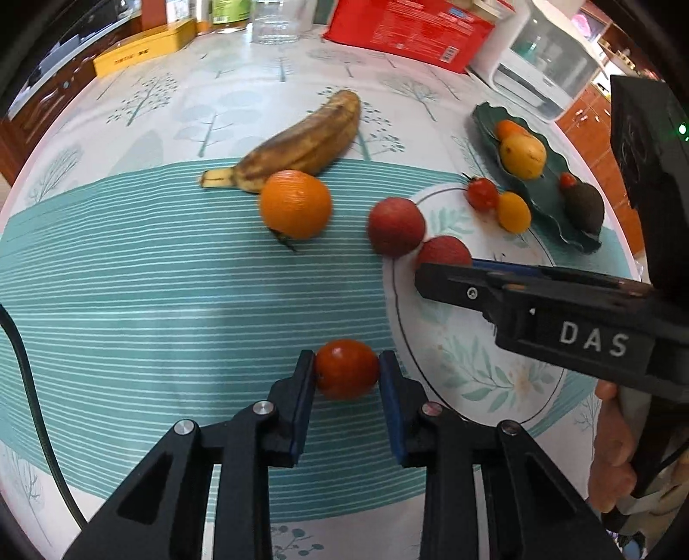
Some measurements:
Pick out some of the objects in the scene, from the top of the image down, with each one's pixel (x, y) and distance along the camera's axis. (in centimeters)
1. brown banana: [310, 145], 14.1 cm
2. green leaf-shaped plate: [542, 194], 23.6 cm
3. yellow cherry tomato: [514, 215], 17.9 cm

